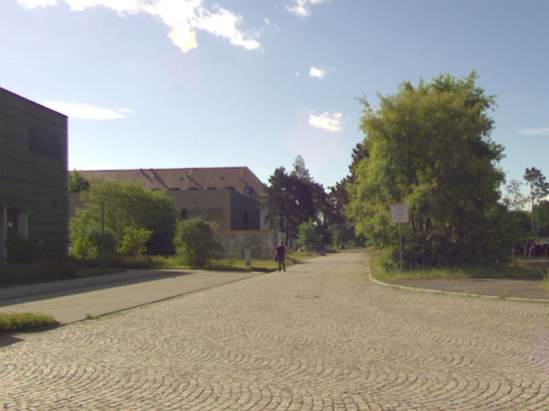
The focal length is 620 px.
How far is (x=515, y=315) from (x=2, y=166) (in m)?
33.1

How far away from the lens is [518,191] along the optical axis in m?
24.7

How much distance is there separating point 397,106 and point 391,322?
1613 cm

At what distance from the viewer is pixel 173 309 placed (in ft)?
50.5

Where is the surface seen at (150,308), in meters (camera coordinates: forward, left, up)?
(15.62, 2.95, -2.44)

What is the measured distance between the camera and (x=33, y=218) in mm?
41140

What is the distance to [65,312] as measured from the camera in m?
15.0

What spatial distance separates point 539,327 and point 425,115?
18.2 metres

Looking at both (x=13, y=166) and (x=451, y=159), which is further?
(x=13, y=166)

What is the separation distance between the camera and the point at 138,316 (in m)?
13.8

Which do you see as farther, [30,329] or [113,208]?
[113,208]

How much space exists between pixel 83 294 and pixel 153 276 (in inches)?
413

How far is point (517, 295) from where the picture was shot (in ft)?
51.7

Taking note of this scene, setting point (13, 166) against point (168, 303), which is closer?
point (168, 303)

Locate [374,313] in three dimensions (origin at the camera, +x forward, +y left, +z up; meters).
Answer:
(13.31, -2.18, -2.27)

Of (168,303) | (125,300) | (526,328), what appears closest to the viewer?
(526,328)

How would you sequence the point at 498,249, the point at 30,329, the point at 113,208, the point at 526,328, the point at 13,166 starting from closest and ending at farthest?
the point at 526,328
the point at 30,329
the point at 498,249
the point at 13,166
the point at 113,208

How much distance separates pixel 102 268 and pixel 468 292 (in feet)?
75.1

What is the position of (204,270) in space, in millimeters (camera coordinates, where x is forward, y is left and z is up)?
(37930, 4017, -3773)

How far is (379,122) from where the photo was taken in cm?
2748

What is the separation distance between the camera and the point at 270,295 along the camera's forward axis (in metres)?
18.9

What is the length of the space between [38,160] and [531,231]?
3077 centimetres

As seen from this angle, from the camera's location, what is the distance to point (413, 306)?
583 inches
